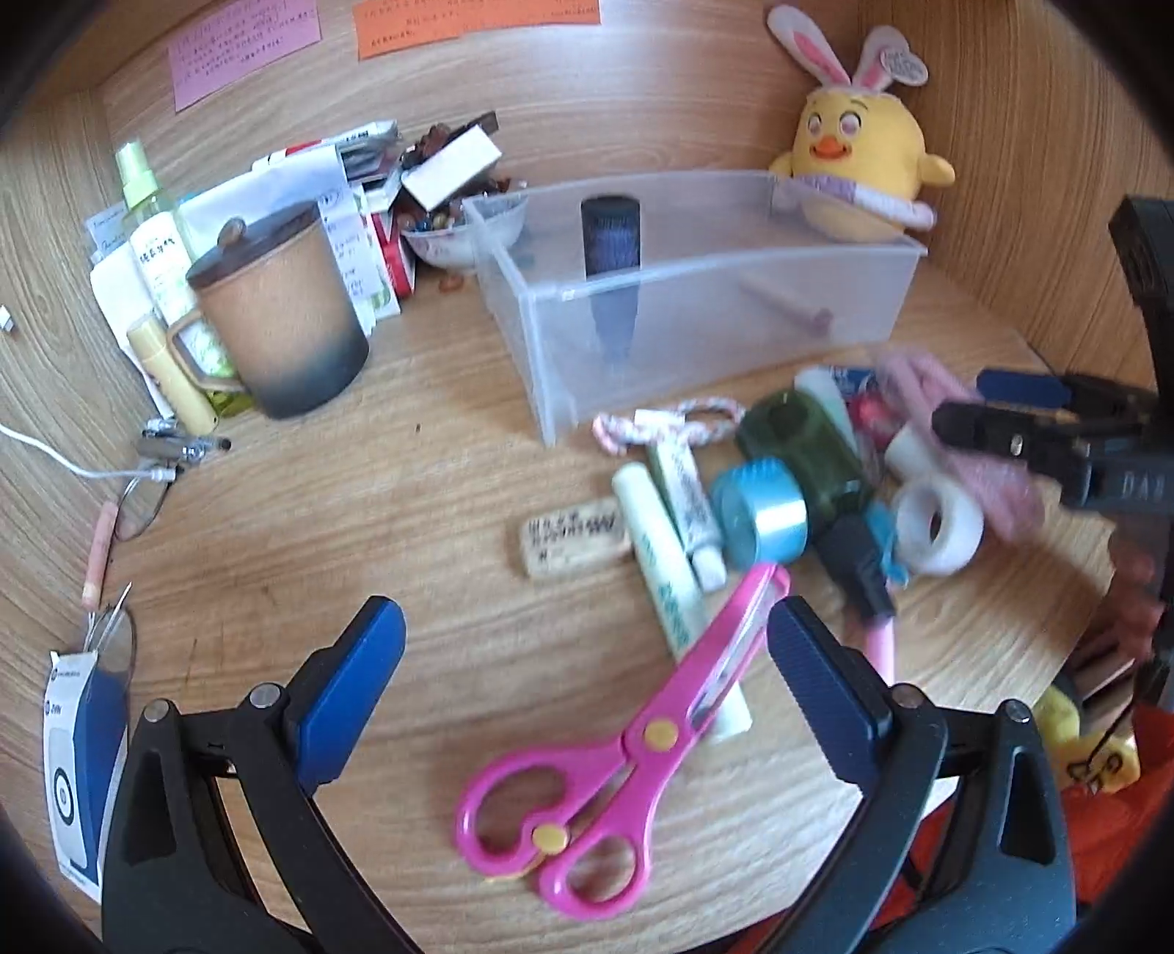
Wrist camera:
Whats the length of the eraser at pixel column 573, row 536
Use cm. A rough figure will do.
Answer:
approx. 4 centimeters
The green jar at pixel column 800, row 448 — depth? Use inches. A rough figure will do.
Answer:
approx. 6 inches
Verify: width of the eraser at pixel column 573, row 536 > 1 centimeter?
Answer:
yes
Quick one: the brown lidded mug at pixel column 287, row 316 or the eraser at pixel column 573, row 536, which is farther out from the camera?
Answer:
the brown lidded mug
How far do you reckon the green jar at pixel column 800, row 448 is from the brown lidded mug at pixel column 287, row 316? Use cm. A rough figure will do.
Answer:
approx. 25 centimeters
